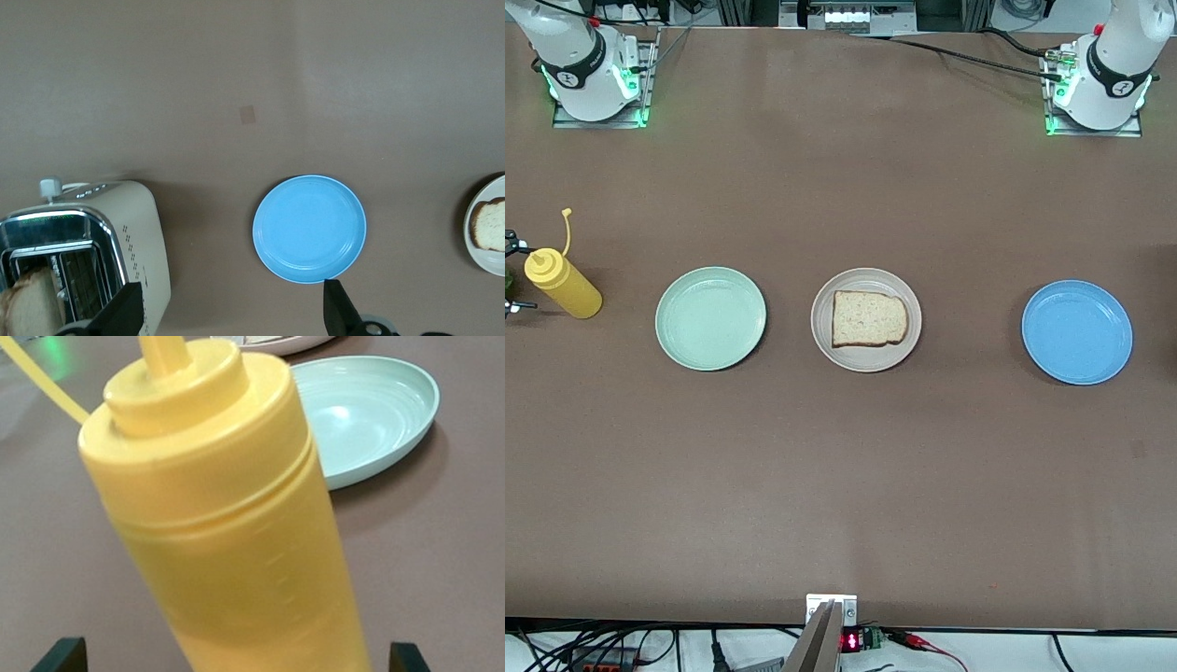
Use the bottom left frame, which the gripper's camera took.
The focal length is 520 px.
- distance, fingertips to the yellow squeeze bottle at (x=234, y=545): 5.6 centimetres
